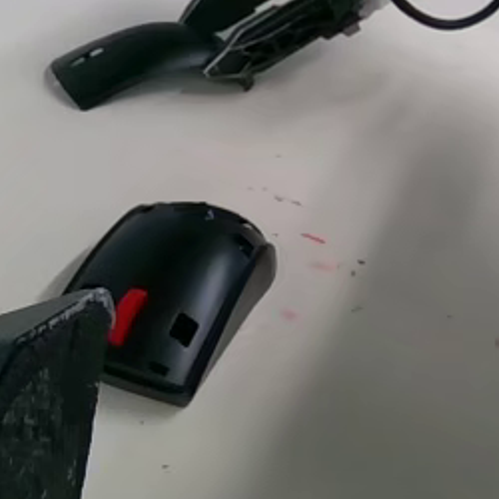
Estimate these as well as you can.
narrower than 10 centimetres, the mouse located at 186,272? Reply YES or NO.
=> YES
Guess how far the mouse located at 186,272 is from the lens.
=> Depth: 26.8 centimetres.
